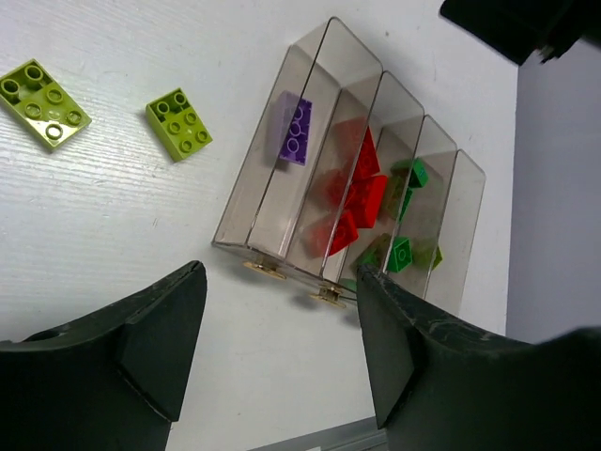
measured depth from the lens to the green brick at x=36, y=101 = 230 mm
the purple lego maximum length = 60 mm
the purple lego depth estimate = 352 mm
